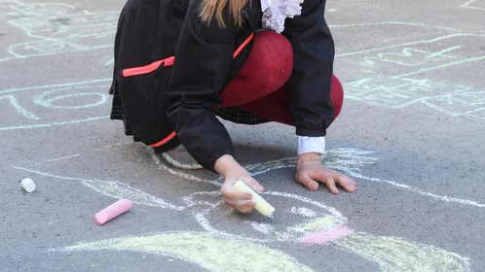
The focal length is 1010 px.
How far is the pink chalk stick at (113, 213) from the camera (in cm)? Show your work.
Endpoints: (95, 221), (130, 201)
Physical span ≈ 11.9 cm
Span in the image = sqrt((130 - 95)^2 + (221 - 201)^2) = 40 px
Distance from the camera = focal length * physical span / span in the image = 1010 * 11.9 / 40 = 300.5 cm
